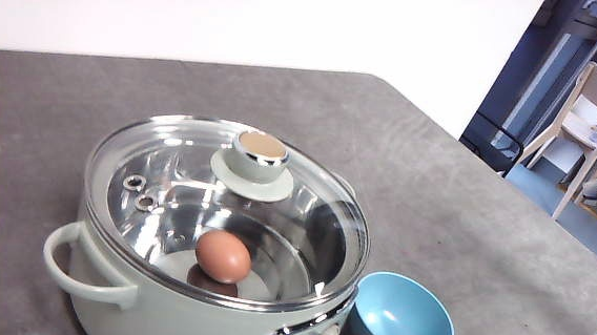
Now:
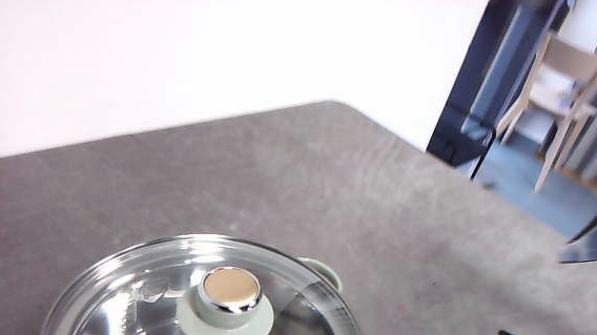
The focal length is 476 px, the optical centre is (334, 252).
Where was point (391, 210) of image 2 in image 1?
[410, 175]
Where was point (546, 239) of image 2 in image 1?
[552, 232]
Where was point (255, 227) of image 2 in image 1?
hidden
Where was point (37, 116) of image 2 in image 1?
[101, 20]
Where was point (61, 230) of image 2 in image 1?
[106, 120]
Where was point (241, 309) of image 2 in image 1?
[267, 162]
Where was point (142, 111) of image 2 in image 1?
[195, 41]
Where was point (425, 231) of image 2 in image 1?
[438, 199]
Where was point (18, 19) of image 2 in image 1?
out of view
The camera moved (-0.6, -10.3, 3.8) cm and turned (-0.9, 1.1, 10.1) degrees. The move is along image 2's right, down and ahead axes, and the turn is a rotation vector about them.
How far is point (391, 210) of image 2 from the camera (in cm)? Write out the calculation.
Same point in image 1: (410, 175)
Lens distortion: small
Without the rotation = (410, 175) rotated by (0.9, -1.1, -10.1) degrees = (386, 156)
Shift in y = 156 - 210 = -54 px
Pixels from centre = 156 - 252 = -96 px
Depth = (focal length · move down - pixels from centre · move ahead) / shift = (476 · (-10.3) - (-96) · 3.8) / (-54) = (-4902.8 - (-364.8)) / (-54) = -4538 / (-54) = 84.0 cm
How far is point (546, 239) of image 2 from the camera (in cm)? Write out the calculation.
Same point in image 1: (552, 232)
Lens distortion: small
Without the rotation = (552, 232) rotated by (0.9, -1.1, -10.1) degrees = (534, 188)
Shift in y = 188 - 239 = -51 px
Pixels from centre = 188 - 252 = -64 px
Depth = (focal length · move down - pixels from centre · move ahead) / shift = (476 · (-10.3) - (-64) · 3.8) / (-51) = (-4902.8 - (-243.2)) / (-51) = -4659.6 / (-51) = 91.4 cm
